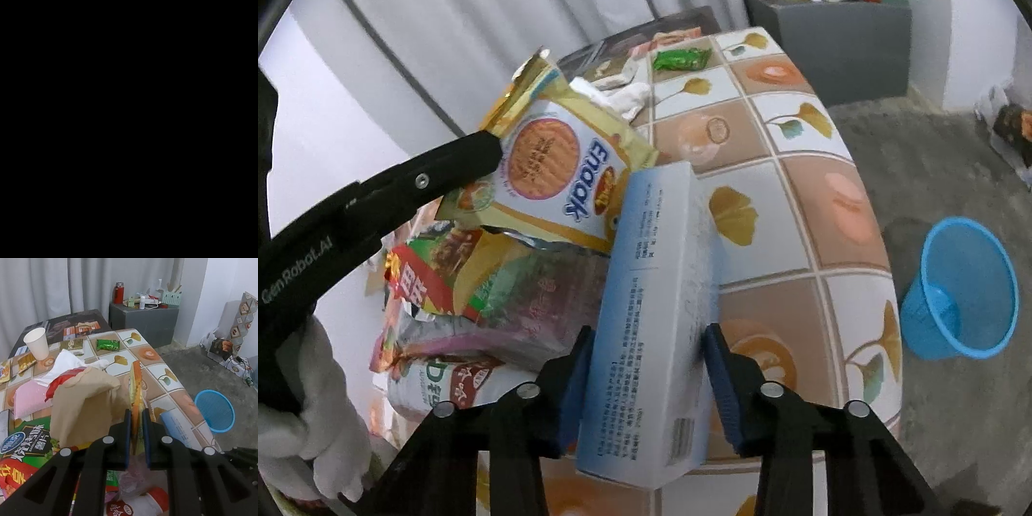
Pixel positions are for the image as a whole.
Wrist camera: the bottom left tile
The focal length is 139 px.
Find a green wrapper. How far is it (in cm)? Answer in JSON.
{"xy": [108, 344], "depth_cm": 39.3}
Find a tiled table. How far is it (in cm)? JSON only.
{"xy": [157, 373], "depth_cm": 34.2}
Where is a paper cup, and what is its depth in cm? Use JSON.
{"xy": [37, 346], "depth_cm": 31.1}
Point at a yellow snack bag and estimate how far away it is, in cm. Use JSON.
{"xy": [136, 384], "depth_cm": 13.5}
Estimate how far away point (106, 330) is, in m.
0.596
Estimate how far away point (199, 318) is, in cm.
114.6
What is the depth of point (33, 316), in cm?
71.2
